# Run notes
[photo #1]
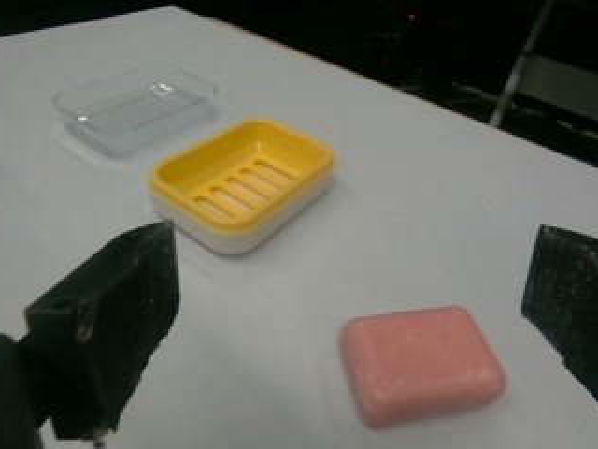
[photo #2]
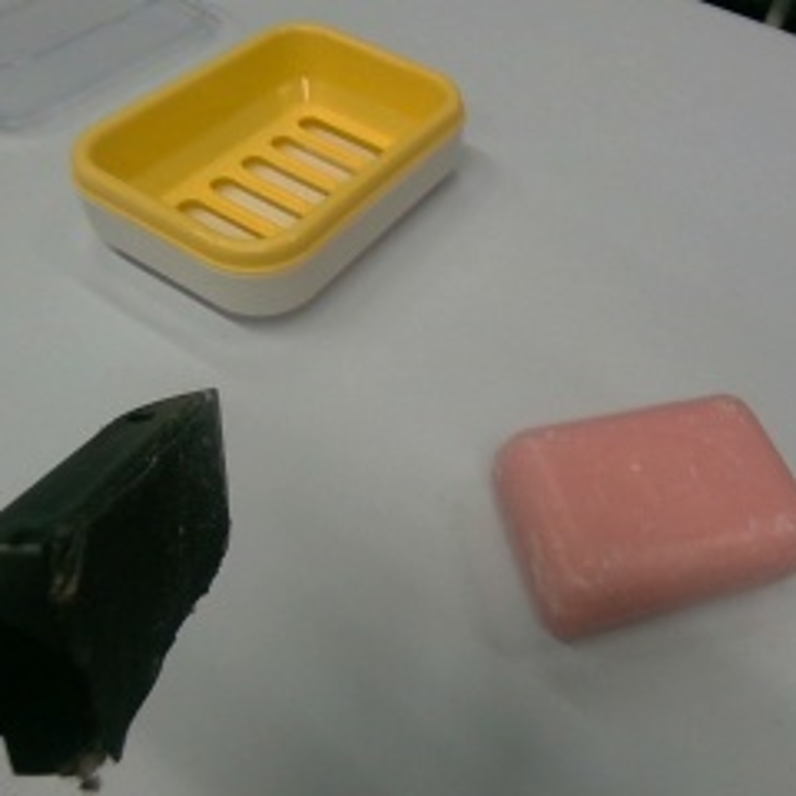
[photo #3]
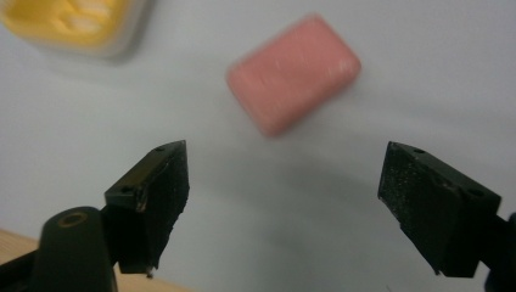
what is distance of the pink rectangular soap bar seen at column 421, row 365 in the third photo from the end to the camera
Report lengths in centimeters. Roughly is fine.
21 cm.
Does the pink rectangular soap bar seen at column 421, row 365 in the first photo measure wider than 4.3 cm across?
Yes.
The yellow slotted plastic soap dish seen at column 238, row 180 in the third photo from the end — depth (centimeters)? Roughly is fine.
33 cm.
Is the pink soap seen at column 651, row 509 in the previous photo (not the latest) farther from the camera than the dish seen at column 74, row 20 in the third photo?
No.
